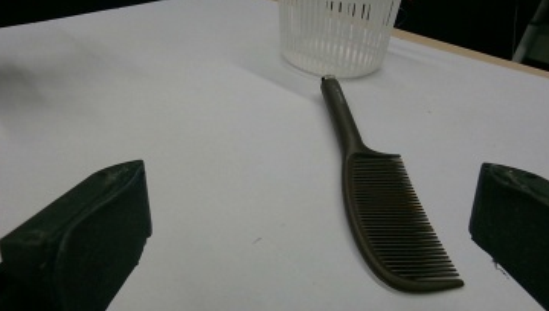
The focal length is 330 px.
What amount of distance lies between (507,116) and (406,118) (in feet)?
0.32

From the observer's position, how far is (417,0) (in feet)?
6.08

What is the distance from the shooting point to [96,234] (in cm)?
6.1

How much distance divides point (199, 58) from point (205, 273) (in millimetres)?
298

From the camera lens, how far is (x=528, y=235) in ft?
0.23

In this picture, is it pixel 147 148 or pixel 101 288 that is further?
pixel 147 148

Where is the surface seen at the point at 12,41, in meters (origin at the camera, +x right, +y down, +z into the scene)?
(-0.348, -0.151, 0.444)

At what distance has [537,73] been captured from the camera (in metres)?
0.42

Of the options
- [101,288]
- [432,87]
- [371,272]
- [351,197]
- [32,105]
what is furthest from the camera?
[432,87]

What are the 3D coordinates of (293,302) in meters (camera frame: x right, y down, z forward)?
(0.010, 0.076, 0.171)

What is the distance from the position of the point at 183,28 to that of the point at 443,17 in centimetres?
161.7

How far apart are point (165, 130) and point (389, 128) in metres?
0.20

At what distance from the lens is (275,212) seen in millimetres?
218

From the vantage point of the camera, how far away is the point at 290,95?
13.34 inches

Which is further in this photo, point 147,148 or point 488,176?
point 147,148

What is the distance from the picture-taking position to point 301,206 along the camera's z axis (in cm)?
22.1

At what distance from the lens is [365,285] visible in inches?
6.99

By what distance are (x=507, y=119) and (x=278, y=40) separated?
0.963ft

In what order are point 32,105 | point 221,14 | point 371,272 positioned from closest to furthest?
point 371,272
point 32,105
point 221,14

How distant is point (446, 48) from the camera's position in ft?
1.64

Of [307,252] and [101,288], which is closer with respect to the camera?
[101,288]

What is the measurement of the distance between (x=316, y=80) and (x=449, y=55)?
194 mm

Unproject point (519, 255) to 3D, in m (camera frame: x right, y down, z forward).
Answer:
(0.056, 0.023, 0.074)
